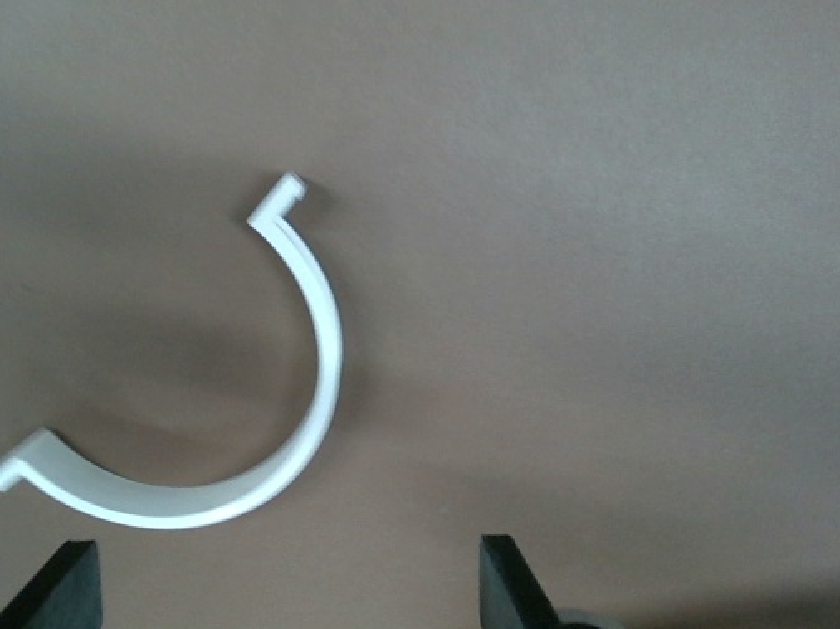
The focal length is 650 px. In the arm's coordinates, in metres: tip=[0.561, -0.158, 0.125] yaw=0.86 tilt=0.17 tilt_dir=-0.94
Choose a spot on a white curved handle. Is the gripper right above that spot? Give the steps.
White curved handle: at (42, 460)
Where the gripper would land: (318, 393)
Error right in the image ≈ -0.126 m
Error up in the image ≈ -0.035 m
Image right, in the arm's axes = (cos(yaw), sin(yaw)) = (cos(0.86), sin(0.86)) = (0.652, 0.758)
Image up, in the arm's axes = (-sin(yaw), cos(yaw)) = (-0.758, 0.652)
Move = error right * image right + error up * image up = -0.126 * (0.652, 0.758) + (-0.035) * (-0.758, 0.652) = (-0.056, -0.118) m
New position = tip + move = (0.561, -0.158) + (-0.056, -0.118) = (0.505, -0.276) m
Distance to move = sqrt((-0.056)^2 + (-0.118)^2) = 0.131 m
Lined up (within 0.02 m)? 0.131 >= 0.02, so no
